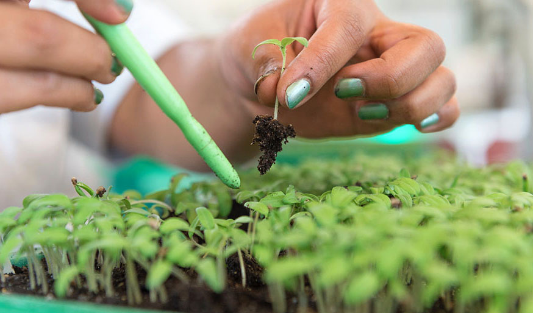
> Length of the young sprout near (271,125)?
6.3 centimetres
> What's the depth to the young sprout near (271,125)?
23.4 centimetres
